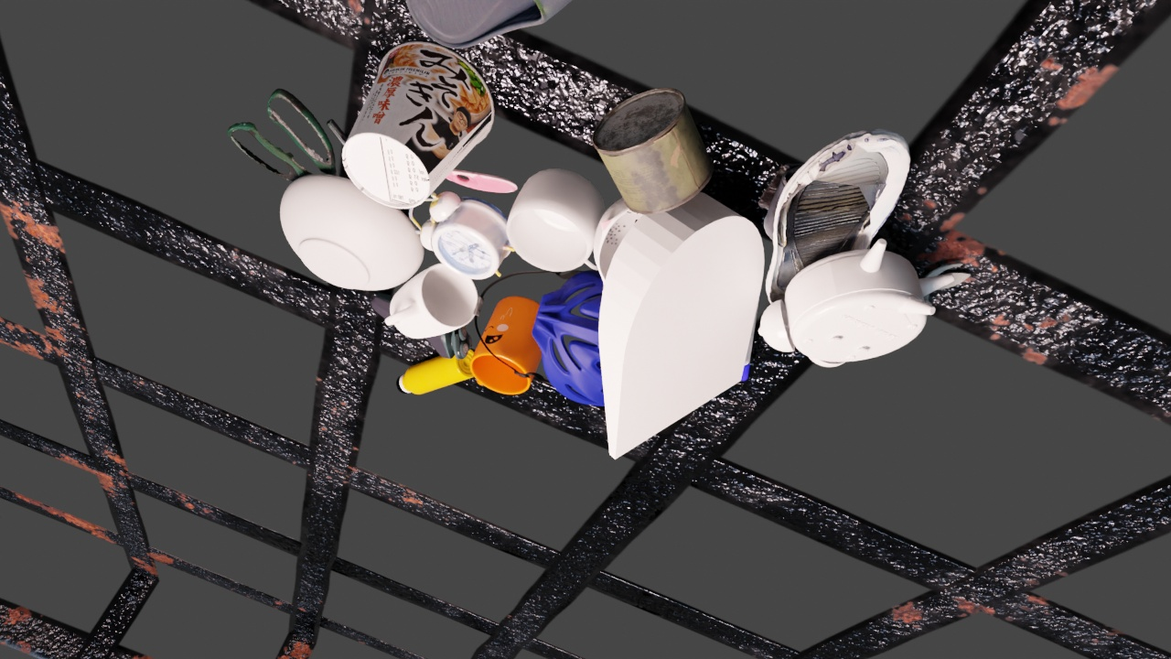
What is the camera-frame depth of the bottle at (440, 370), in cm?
118.6
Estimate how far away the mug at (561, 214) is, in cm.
87.7
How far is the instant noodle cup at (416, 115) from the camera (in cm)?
80.3
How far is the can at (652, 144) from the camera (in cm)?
76.0
